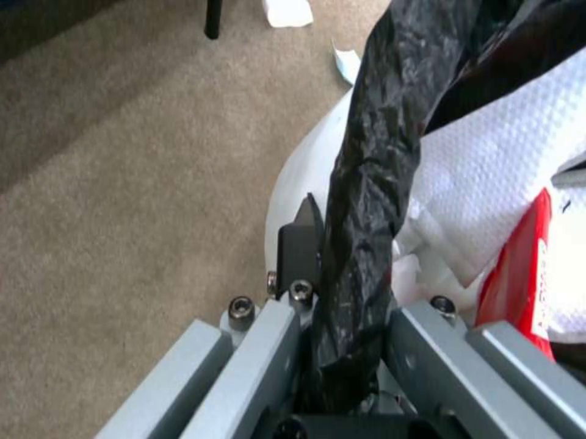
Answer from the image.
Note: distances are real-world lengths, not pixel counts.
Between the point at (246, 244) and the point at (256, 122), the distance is 0.17 m.
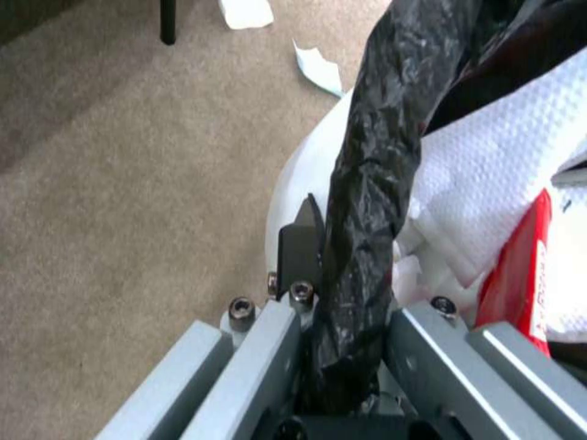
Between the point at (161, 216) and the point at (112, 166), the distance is 0.09 m.
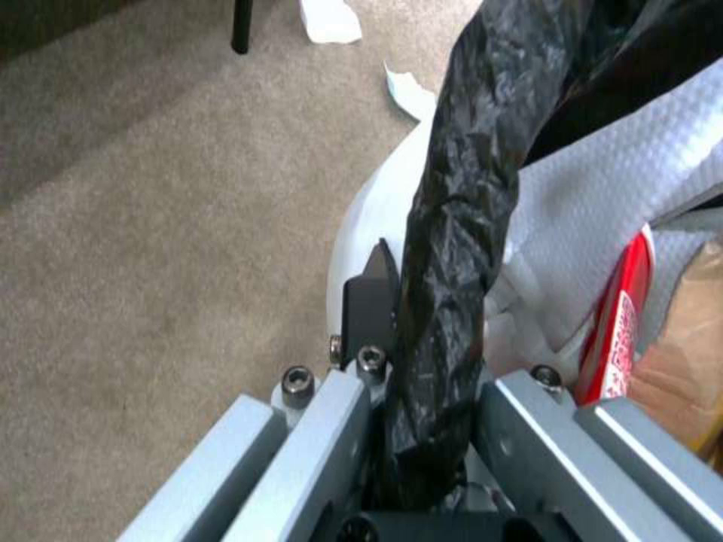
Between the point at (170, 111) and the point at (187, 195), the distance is 0.10 m.
